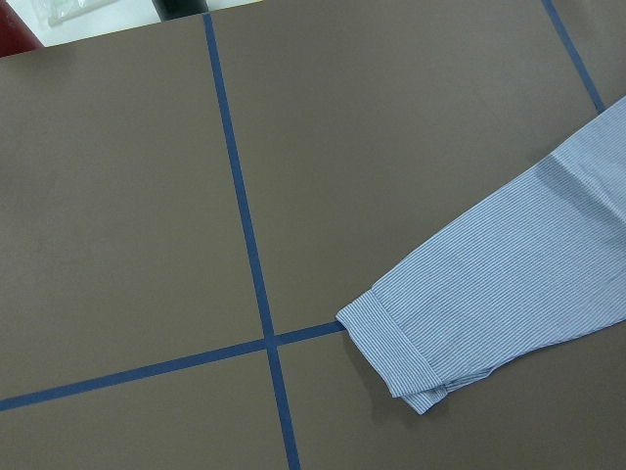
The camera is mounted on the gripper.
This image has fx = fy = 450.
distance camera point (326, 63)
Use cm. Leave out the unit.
52.3
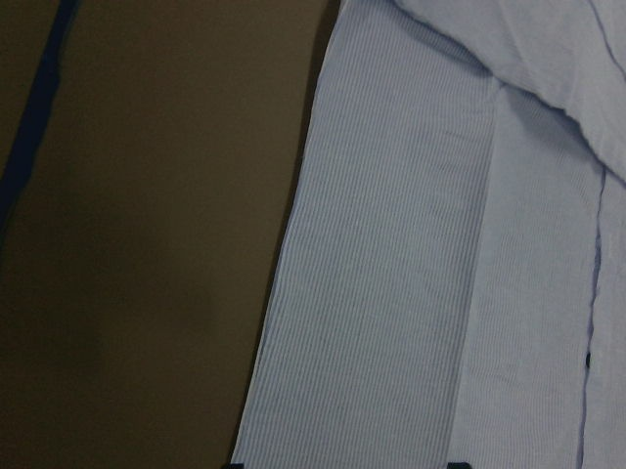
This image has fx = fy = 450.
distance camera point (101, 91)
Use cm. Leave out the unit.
21.1
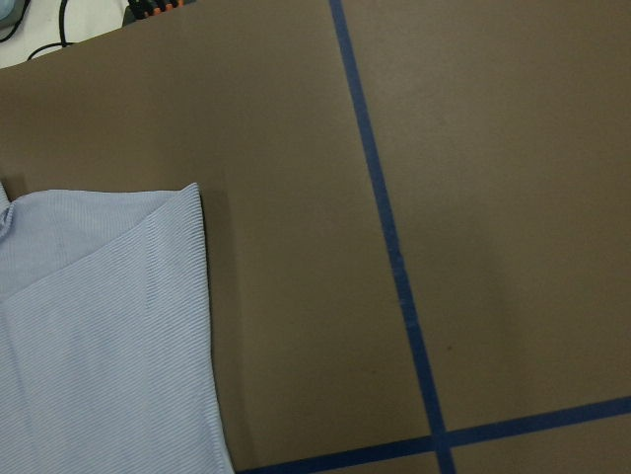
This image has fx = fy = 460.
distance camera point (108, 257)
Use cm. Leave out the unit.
37.8
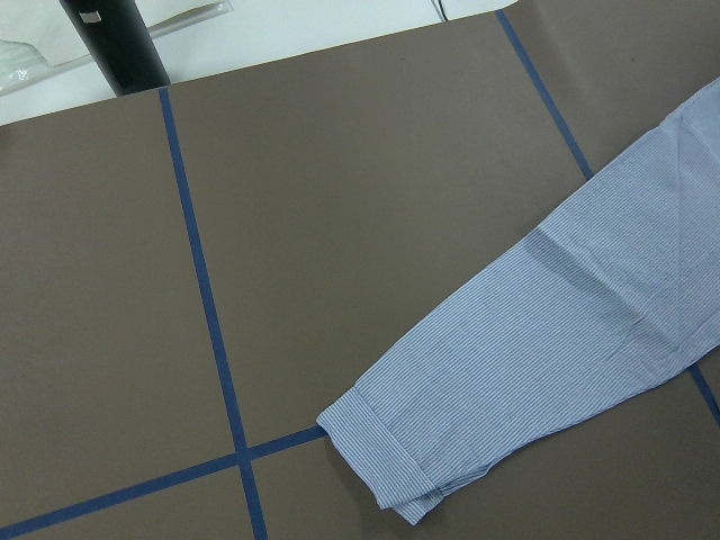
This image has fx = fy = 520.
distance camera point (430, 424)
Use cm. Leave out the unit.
44.2
